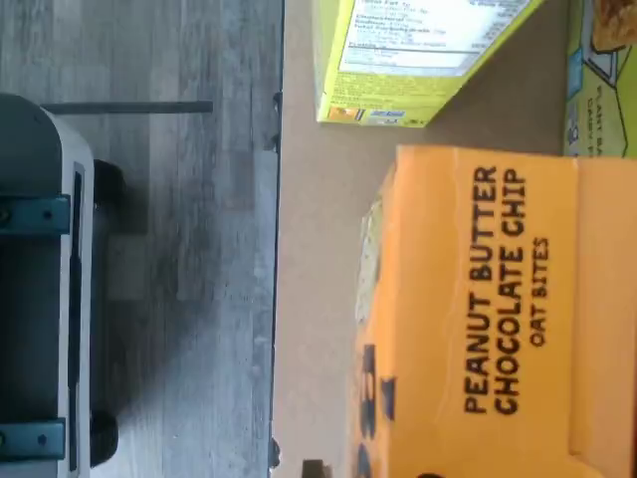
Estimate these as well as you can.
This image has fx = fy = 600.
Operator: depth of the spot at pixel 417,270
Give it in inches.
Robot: 4.6 inches.
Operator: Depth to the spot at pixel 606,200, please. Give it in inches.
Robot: 4.6 inches.
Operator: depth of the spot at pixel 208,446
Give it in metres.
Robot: 0.969 metres.
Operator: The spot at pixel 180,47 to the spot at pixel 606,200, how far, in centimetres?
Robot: 99.3 centimetres.
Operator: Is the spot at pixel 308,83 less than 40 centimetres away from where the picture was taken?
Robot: Yes.
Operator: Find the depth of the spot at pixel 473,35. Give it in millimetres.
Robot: 166 millimetres.
